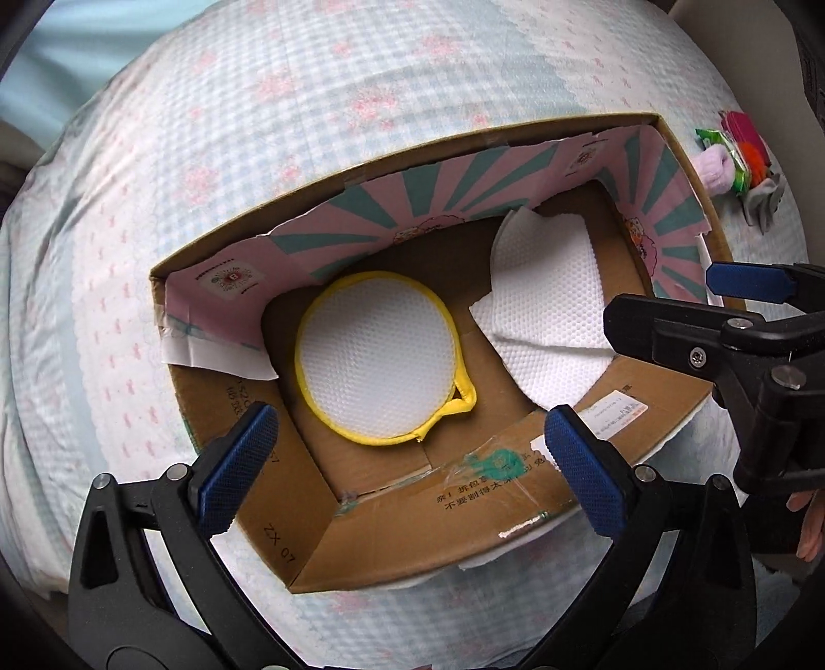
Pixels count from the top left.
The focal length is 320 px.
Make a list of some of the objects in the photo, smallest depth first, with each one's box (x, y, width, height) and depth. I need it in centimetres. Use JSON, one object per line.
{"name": "cardboard box", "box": [152, 114, 579, 479], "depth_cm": 16.9}
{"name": "round white yellow-trimmed pad", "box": [295, 272, 181, 174], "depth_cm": 19.3}
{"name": "white textured cloth", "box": [470, 293, 144, 117], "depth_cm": 19.5}
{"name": "white textured cloth", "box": [491, 208, 119, 142], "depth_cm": 20.3}

